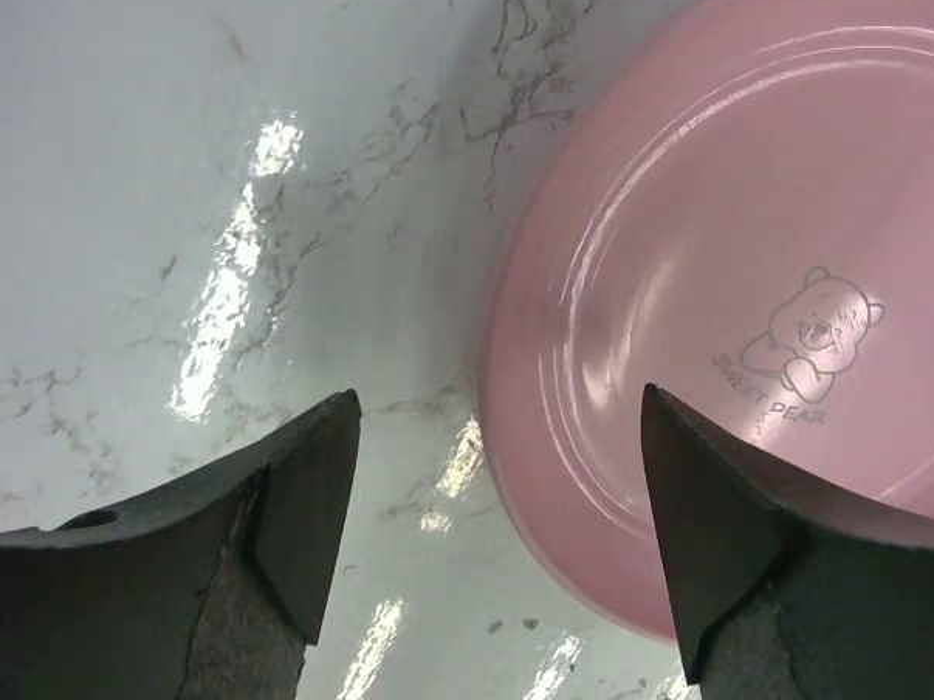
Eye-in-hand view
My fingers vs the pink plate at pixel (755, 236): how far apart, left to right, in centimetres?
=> right by 7.3cm
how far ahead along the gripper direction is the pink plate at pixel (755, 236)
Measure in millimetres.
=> 50mm
